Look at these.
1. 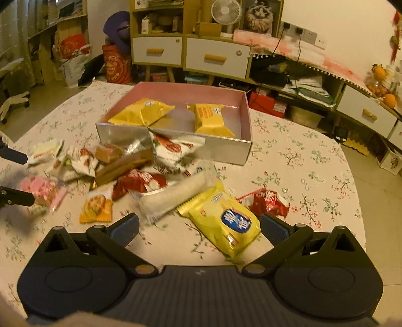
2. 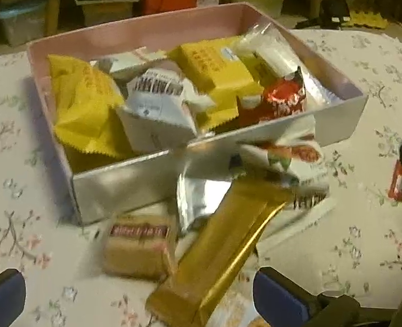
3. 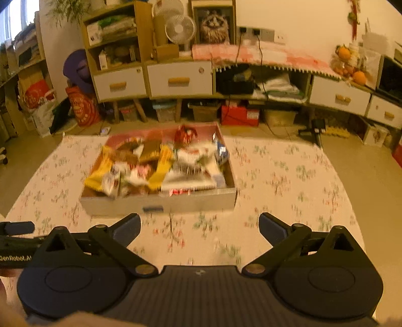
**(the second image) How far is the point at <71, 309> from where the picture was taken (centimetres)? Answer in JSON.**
{"value_cm": 21.4}

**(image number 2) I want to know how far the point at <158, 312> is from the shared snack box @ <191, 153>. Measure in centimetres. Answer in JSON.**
{"value_cm": 10.2}

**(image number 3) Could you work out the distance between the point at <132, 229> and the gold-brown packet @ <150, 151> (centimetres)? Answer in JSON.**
{"value_cm": 24.7}

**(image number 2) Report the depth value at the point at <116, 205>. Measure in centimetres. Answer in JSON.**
{"value_cm": 25.6}

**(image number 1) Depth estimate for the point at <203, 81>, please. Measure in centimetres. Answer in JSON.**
{"value_cm": 109.2}

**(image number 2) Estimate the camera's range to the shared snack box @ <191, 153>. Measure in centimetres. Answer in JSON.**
{"value_cm": 25.3}

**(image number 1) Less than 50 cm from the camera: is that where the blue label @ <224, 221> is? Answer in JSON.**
{"value": true}

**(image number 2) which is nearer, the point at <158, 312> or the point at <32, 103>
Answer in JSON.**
{"value": "point at <158, 312>"}

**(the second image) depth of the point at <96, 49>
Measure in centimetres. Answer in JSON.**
{"value_cm": 38.2}

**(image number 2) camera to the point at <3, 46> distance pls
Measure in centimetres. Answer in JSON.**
{"value_cm": 103.7}

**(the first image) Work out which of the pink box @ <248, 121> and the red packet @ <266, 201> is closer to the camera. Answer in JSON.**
{"value": "red packet"}

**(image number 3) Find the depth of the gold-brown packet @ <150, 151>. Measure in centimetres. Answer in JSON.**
{"value_cm": 34.2}

